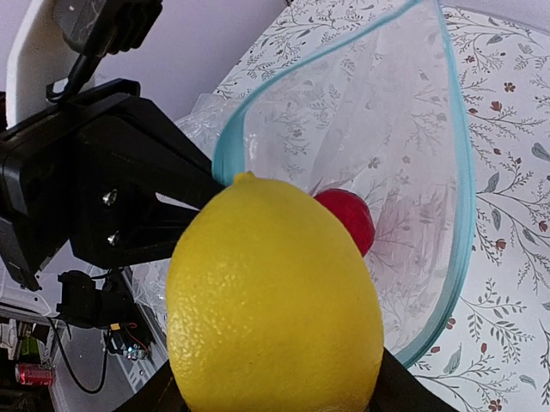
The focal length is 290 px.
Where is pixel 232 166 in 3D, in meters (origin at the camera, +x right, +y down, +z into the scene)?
(-0.016, -0.014, 0.108)

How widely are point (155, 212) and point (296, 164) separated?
0.280m

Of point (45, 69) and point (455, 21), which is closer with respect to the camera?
point (45, 69)

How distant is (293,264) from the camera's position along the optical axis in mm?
62

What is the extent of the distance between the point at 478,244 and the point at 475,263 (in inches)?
0.79

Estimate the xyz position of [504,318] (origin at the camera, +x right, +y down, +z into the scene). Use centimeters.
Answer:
(21.5, 10.7, 20.4)

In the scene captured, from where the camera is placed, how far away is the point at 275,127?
43.7 centimetres

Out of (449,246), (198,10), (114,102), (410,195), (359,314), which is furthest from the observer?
(198,10)

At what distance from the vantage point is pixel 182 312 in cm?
6.0

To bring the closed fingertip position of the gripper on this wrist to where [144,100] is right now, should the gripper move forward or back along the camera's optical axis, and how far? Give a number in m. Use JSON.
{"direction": "forward", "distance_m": 0.021}

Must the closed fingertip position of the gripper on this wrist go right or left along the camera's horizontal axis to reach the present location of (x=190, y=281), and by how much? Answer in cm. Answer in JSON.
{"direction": "left", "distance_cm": 2.0}

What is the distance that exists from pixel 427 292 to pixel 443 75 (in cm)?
26.6

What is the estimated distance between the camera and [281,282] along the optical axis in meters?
0.059

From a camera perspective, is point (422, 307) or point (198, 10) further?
point (198, 10)

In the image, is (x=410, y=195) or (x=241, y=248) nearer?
(x=241, y=248)

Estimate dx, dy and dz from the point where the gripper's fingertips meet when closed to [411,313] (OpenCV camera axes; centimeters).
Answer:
(13.2, 5.6, 16.2)

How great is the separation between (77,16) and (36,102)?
42 mm

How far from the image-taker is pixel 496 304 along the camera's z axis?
21.3cm

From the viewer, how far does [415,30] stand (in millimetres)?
340

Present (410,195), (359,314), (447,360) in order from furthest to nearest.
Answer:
(410,195), (447,360), (359,314)

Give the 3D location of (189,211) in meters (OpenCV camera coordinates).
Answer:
(-0.041, 0.003, 0.136)

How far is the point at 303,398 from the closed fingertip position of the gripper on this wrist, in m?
0.041

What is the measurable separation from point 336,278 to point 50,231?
0.105 meters

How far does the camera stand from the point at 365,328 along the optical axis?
0.061 m

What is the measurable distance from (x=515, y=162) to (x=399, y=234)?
15.8 centimetres

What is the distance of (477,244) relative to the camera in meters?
0.243

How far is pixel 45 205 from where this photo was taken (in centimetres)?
7.7
